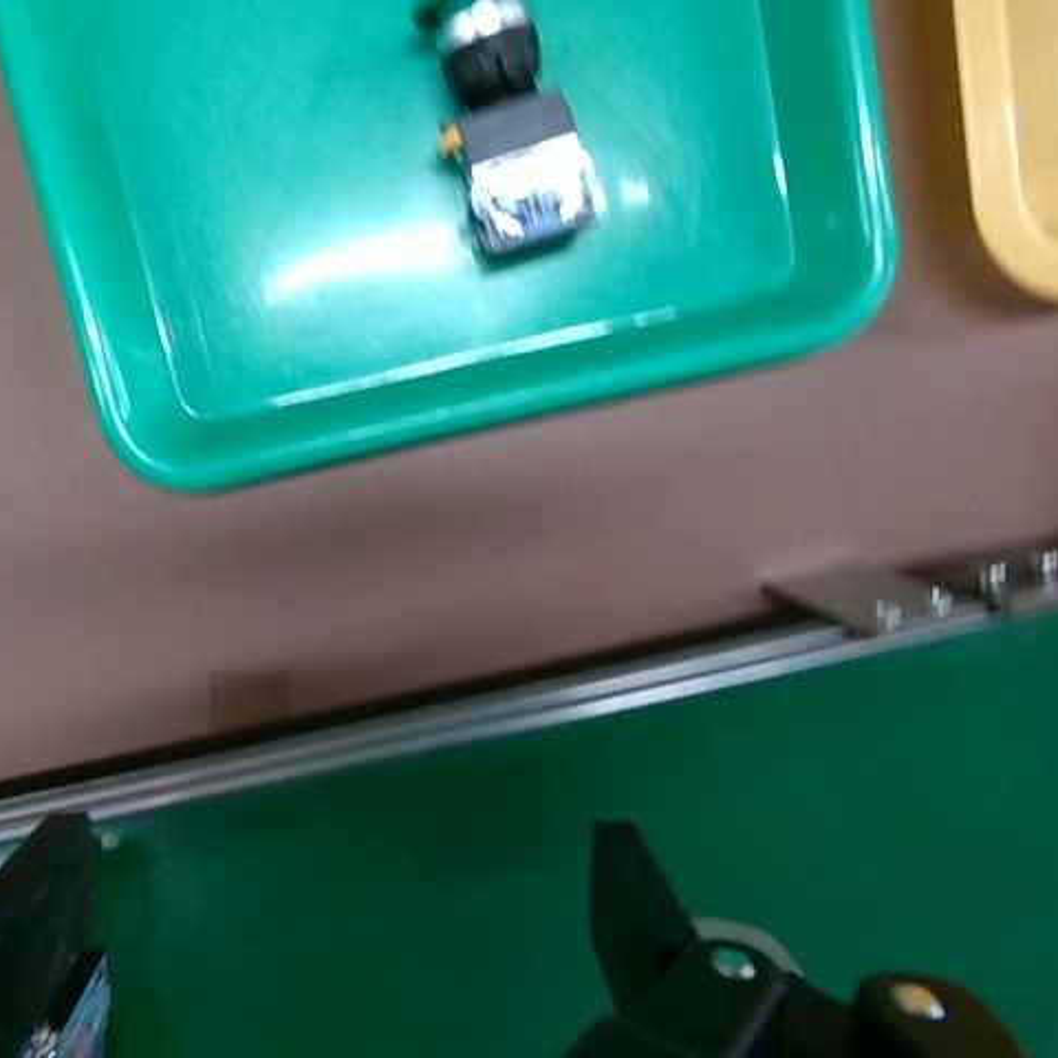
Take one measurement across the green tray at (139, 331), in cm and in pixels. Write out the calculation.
True size ~ 25.6 cm
Edges: (51, 245), (895, 245)
Apparent size = 895 - 51 = 844 px
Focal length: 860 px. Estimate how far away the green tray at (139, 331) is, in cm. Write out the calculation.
Distance = focal length * true size / apparent size = 860 * 25.6 / 844 = 26.1 cm
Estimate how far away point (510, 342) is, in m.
0.28
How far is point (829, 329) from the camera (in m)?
0.26
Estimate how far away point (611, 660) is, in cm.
30.3
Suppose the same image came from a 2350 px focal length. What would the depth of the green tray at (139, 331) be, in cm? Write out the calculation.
Distance = focal length * true size / apparent size = 2350 * 25.6 / 844 = 71.3 cm
